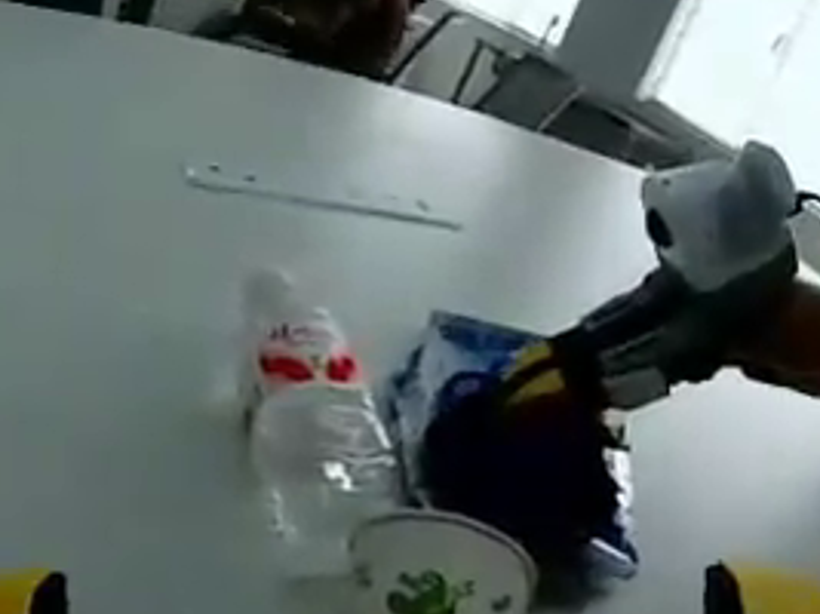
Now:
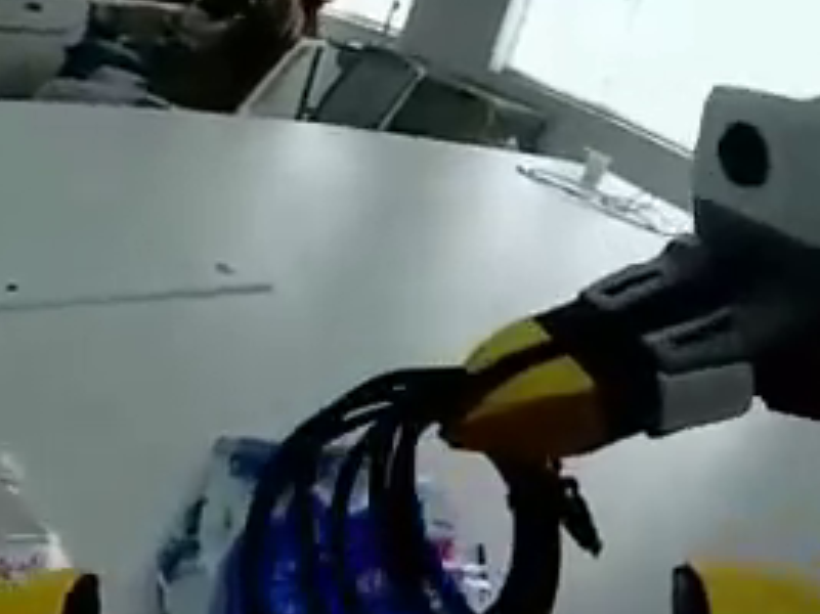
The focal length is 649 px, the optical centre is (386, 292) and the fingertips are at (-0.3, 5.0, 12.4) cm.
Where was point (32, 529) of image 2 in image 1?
[319, 318]
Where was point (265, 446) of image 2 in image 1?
[471, 323]
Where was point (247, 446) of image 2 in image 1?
[456, 321]
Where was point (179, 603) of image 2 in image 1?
[407, 408]
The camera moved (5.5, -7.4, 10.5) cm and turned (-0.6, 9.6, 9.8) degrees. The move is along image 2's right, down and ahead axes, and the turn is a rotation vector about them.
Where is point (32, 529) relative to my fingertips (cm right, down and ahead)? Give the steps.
Same point in image 1: (319, 318)
Lens distortion: too large to triangulate
Estimated depth ≈ 21.9 cm
Right of the camera ≈ -14.2 cm
Down from the camera ≈ 9.5 cm
From the fingertips = (right, down, depth) - fingertips = (-14.2, 9.5, 21.9) - (-0.3, 5.0, 12.4) = (-13.9, 4.5, 9.5) cm
Would closing now pinch that exact spot? no
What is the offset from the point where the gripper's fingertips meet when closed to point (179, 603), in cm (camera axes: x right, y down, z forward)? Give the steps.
Same point in image 1: (407, 408)
Lens distortion: too large to triangulate
Estimated depth ≈ 25.4 cm
Right of the camera ≈ -9.2 cm
Down from the camera ≈ 13.8 cm
From the fingertips = (right, down, depth) - fingertips = (-9.2, 13.8, 25.4) - (-0.3, 5.0, 12.4) = (-8.9, 8.8, 13.0) cm
Would closing now pinch that exact spot? no
